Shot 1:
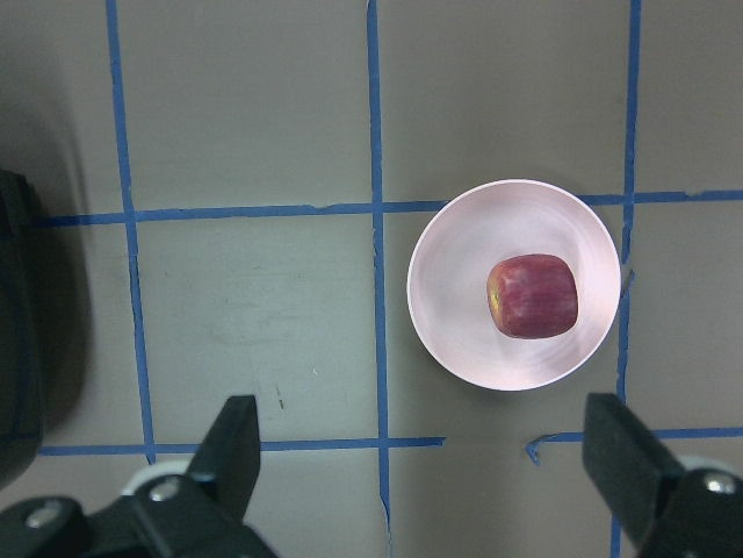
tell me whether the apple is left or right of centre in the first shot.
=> Right
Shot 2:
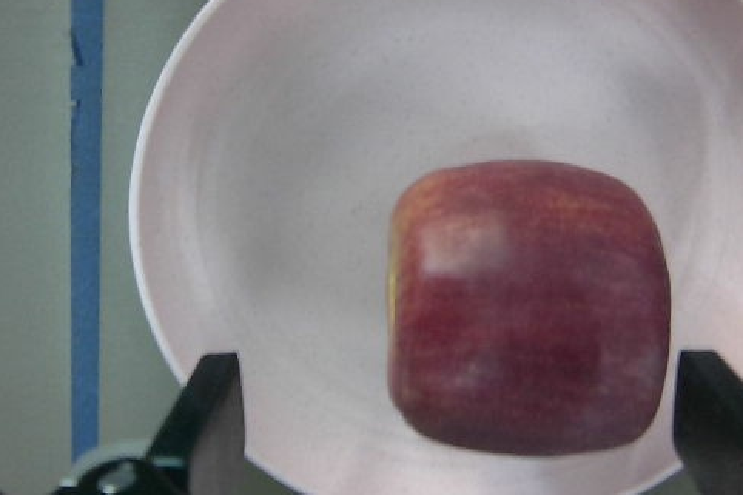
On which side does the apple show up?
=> Right
